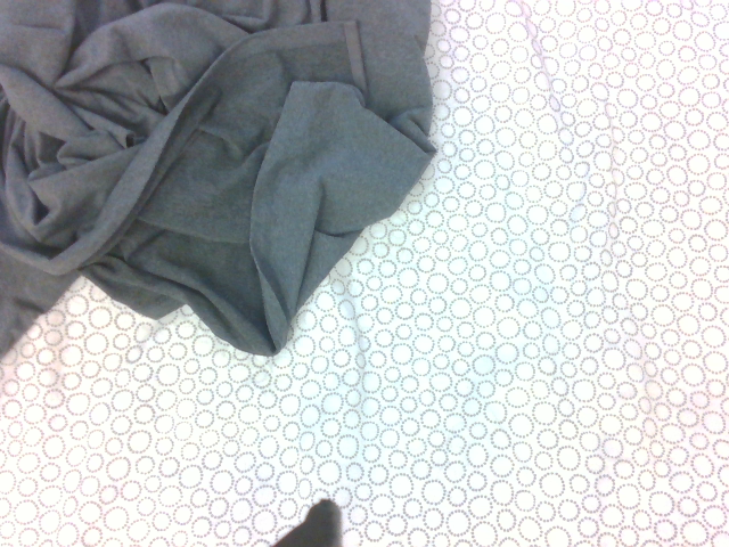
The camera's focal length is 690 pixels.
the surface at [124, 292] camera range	0.48 metres
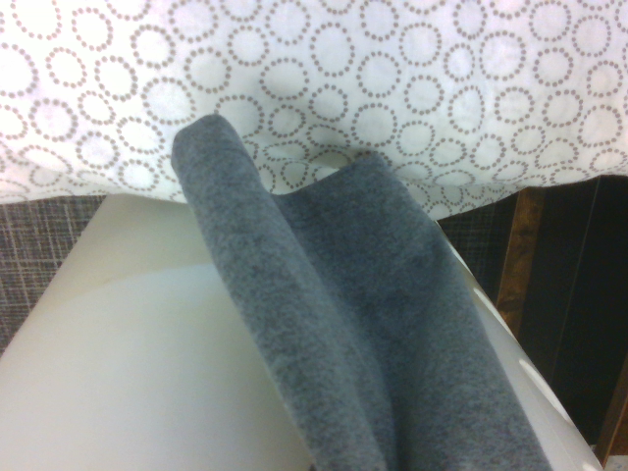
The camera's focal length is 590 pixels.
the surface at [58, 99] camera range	0.20 metres
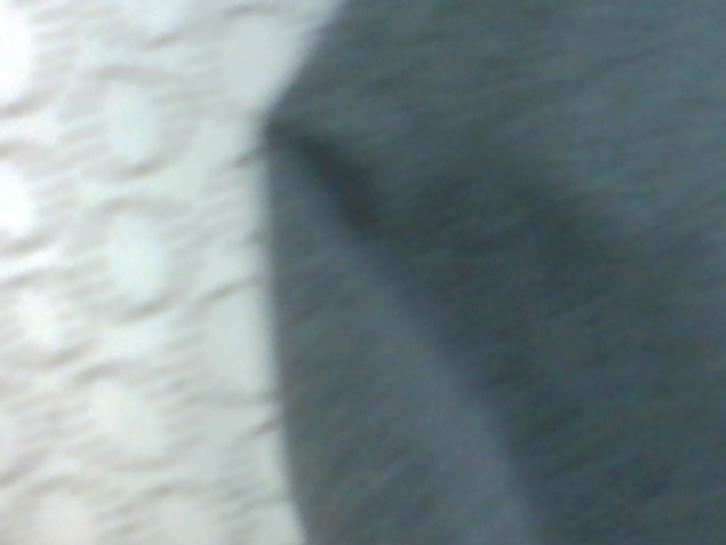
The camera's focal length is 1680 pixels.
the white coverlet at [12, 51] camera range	0.21 metres
